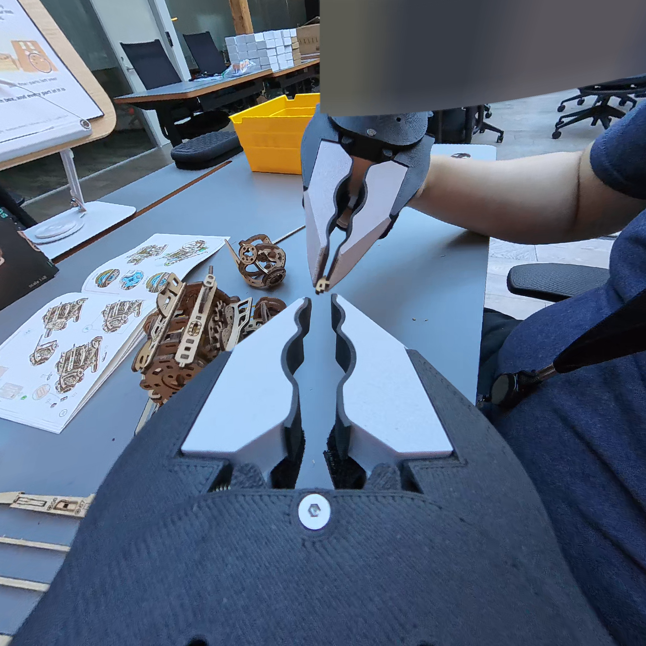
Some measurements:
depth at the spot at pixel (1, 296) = 34 centimetres
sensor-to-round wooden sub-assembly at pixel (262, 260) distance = 32 centimetres
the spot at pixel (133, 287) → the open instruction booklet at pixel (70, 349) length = 10 centimetres
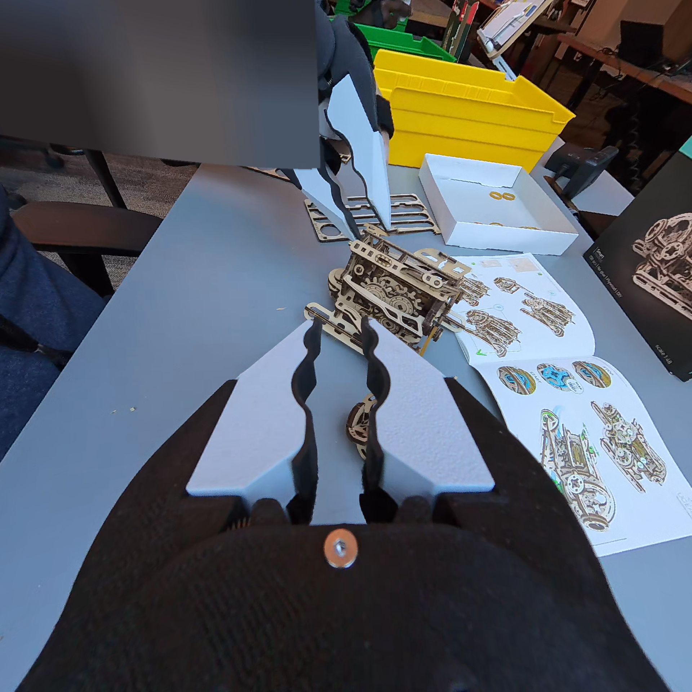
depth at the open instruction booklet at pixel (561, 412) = 24 centimetres
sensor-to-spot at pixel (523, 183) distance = 47 centimetres
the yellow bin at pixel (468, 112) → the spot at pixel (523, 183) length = 14 centimetres
